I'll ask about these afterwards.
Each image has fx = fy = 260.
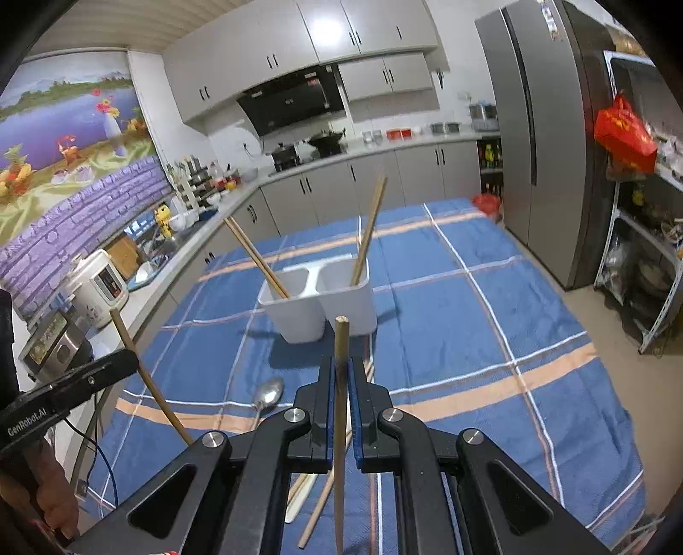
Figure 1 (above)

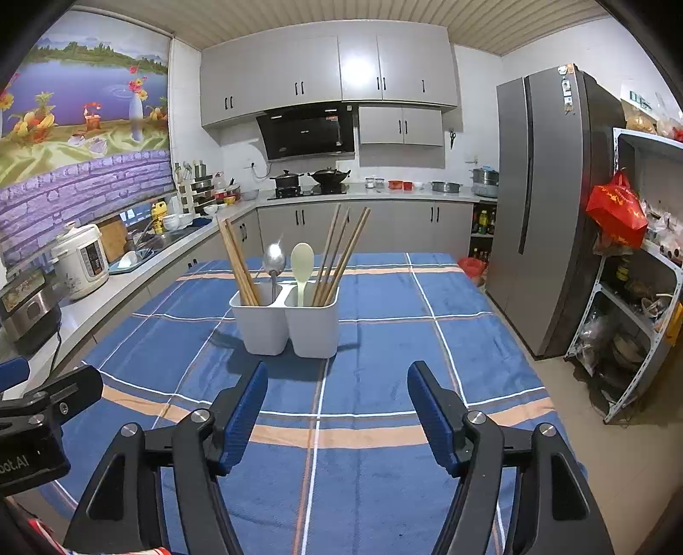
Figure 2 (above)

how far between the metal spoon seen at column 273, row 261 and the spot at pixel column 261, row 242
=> About 82.2 inches.
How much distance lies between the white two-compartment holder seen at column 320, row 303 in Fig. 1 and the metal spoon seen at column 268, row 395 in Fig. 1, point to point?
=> About 5.7 inches.
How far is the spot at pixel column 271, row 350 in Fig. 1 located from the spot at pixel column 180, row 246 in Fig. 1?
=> About 45.4 inches.
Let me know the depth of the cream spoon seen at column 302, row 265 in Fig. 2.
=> About 15.2 inches.
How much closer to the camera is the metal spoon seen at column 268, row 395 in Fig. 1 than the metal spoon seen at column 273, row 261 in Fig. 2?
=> 2.5 inches.
